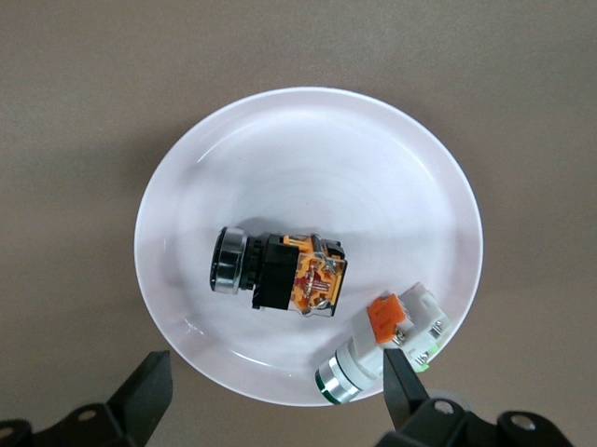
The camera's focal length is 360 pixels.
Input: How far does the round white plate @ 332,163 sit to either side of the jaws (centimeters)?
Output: 2.8cm to the right
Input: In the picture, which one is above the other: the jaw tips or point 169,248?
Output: Point 169,248
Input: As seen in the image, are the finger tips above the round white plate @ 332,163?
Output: No
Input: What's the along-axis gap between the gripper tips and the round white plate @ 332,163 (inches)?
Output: About 1.4in
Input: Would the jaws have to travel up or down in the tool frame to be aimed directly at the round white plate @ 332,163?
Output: Up
